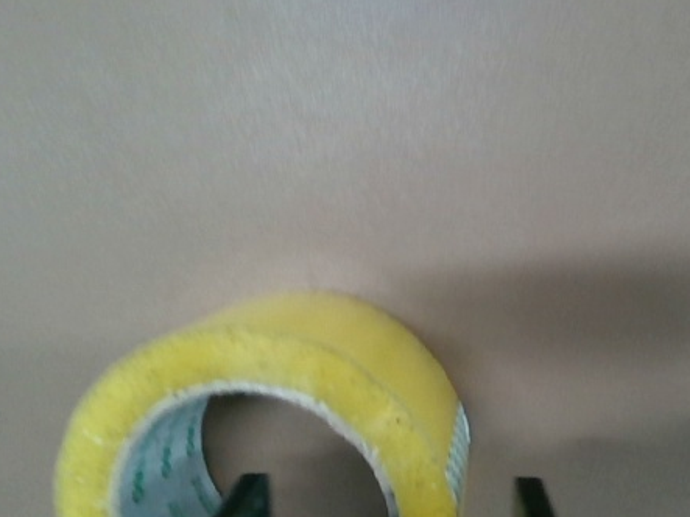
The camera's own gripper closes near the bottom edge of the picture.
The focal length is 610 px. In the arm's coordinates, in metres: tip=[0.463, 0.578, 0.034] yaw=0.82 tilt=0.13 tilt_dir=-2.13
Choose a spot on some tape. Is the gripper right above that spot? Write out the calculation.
Tape: at (387, 379)
Going straight down, the gripper lands at: (395, 505)
Offset right in the picture: about 0.001 m
Offset up in the picture: about 0.039 m
Picture right, in the arm's axes = (cos(yaw), sin(yaw)) = (cos(0.82), sin(0.82)) = (0.682, 0.731)
Picture up, in the arm's axes = (-sin(yaw), cos(yaw)) = (-0.731, 0.682)
Move = offset right * picture right + offset up * picture up = 0.001 * (0.682, 0.731) + 0.039 * (-0.731, 0.682) = (-0.028, 0.027) m
Target = tip + move = (0.463, 0.578) + (-0.028, 0.027) = (0.435, 0.605) m
Distance to move = sqrt((-0.028)^2 + 0.027^2) = 0.039 m
Lined up (within 0.02 m)? 0.039 >= 0.02, so no
